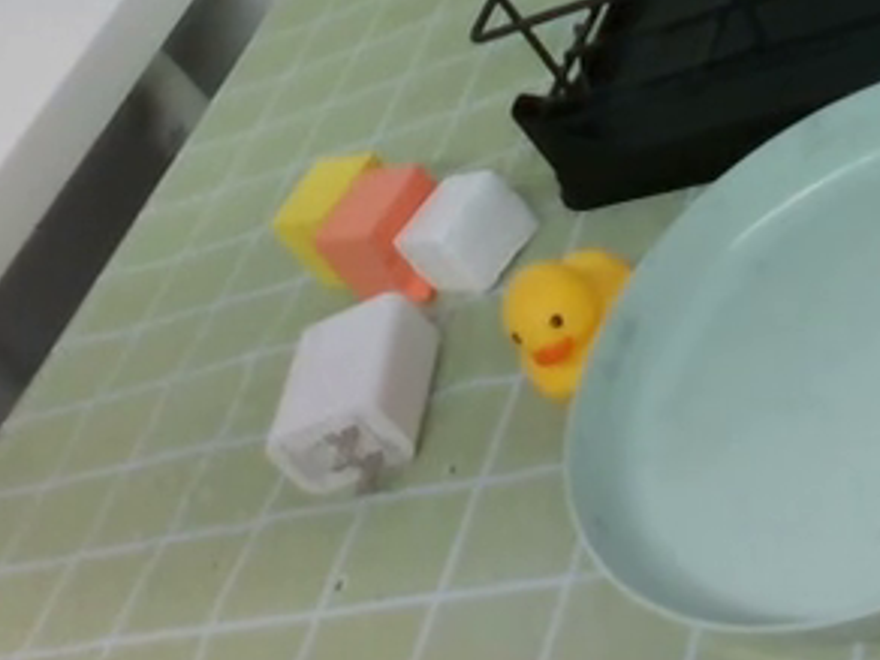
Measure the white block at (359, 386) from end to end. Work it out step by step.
Actual size: about 6.6 cm
Edge pixels: (326, 494), (387, 295)
Apparent size = sqrt((387 - 326)^2 + (494 - 295)^2) = 208 px
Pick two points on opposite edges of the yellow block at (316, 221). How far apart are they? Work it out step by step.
Actual size: about 4.0 cm
Edge pixels: (304, 262), (335, 158)
Apparent size = sqrt((335 - 304)^2 + (262 - 158)^2) = 109 px
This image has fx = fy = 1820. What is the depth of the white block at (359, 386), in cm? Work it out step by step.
Depth = focal length * actual size / apparent size = 1820 * 6.6 / 208 = 57.8 cm
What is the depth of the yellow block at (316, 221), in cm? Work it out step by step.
Depth = focal length * actual size / apparent size = 1820 * 4.0 / 109 = 66.8 cm
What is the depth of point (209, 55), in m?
1.107
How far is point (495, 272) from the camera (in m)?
0.620
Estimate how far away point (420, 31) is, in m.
0.784
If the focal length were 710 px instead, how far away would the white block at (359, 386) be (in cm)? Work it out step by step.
Depth = focal length * actual size / apparent size = 710 * 6.6 / 208 = 22.5 cm
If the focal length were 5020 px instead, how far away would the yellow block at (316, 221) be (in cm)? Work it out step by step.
Depth = focal length * actual size / apparent size = 5020 * 4.0 / 109 = 184.2 cm
